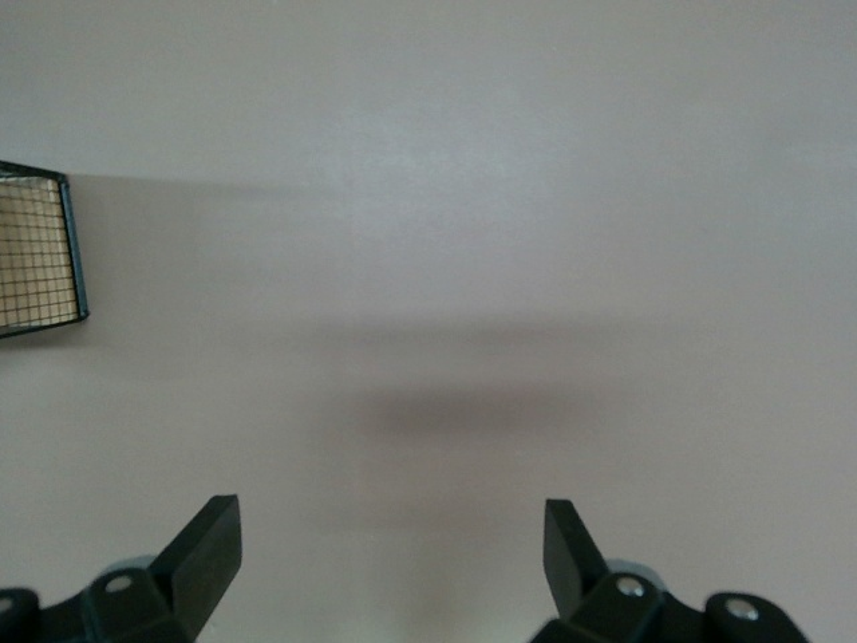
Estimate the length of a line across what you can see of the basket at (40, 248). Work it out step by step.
Actual span: about 16.0 cm
Opposite edges: (44, 169), (44, 328)
Apparent span = 328 - 169 = 159 px
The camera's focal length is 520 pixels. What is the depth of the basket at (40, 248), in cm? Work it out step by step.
Distance from the camera = focal length * actual span / apparent span = 520 * 16.0 / 159 = 52.3 cm
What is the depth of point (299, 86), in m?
0.530
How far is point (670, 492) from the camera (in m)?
0.594
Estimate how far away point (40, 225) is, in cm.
51.1
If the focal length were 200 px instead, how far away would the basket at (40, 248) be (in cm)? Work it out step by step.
Distance from the camera = focal length * actual span / apparent span = 200 * 16.0 / 159 = 20.1 cm
